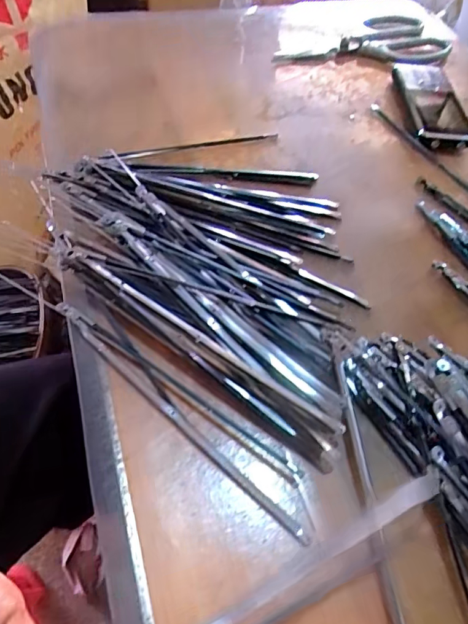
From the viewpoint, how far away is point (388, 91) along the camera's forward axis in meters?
0.466

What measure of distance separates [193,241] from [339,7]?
47.2 centimetres

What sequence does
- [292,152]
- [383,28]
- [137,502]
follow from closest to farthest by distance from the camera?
[137,502] < [292,152] < [383,28]

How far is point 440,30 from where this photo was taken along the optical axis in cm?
60.7

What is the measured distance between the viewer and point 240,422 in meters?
0.256

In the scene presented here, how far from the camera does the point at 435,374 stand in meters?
0.247

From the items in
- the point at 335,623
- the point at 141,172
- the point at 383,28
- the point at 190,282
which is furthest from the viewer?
the point at 383,28

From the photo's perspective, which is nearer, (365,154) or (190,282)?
(190,282)

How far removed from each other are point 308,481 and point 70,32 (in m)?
0.473

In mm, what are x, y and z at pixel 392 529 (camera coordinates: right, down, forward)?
(77, 107, 229)

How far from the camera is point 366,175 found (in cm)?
39.0

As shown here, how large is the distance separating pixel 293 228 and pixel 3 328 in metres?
0.651

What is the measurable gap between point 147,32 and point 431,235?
1.166 ft

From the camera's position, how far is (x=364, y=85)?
18.87 inches

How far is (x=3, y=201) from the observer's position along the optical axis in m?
0.931

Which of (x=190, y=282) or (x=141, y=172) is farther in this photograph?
(x=141, y=172)

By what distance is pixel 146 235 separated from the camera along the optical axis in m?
0.298

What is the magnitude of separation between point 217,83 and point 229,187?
0.231m

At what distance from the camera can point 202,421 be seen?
25.4 cm

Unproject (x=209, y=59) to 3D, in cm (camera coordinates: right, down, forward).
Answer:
(-2.7, -27.9, 51.6)

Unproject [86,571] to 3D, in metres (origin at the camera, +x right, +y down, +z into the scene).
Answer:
(-0.232, 0.409, 0.738)

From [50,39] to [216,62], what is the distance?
17.3 cm

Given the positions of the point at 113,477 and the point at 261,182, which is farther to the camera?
the point at 261,182
